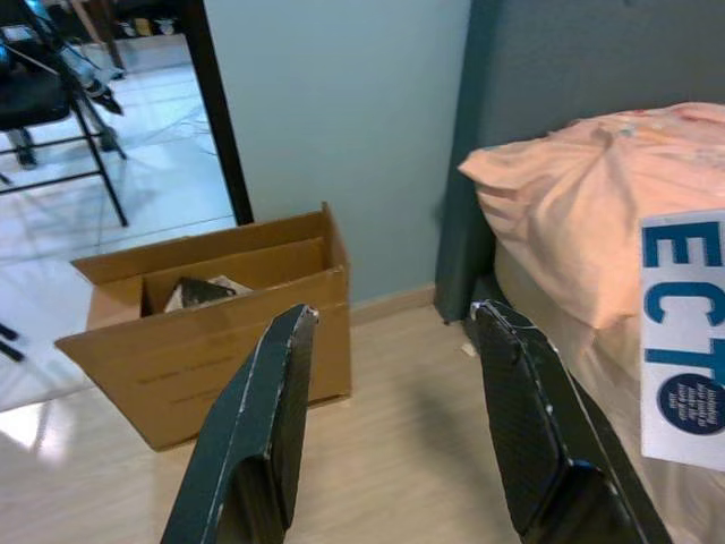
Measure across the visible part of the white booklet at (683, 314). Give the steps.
Actual span: about 15.6 cm
Edge pixels: (683, 214), (683, 461)
Span in the image = 461 - 214 = 247 px
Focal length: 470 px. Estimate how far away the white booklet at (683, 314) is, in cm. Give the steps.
Distance from the camera = focal length * actual span / span in the image = 470 * 15.6 / 247 = 29.7 cm
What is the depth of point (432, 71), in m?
0.749
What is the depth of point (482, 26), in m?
0.685
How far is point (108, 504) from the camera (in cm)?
86.1
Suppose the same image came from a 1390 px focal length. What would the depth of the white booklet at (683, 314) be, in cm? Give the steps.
Distance from the camera = focal length * actual span / span in the image = 1390 * 15.6 / 247 = 87.8 cm
